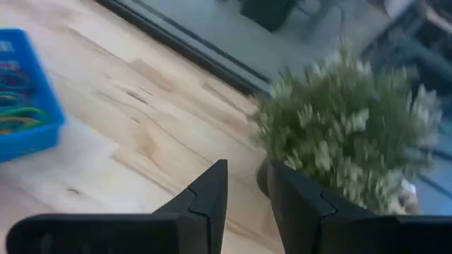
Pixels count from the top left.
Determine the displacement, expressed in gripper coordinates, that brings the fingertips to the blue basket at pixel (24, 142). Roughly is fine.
left by 22 centimetres / down by 4 centimetres / forward by 12 centimetres
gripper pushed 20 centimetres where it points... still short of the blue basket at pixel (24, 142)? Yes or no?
no
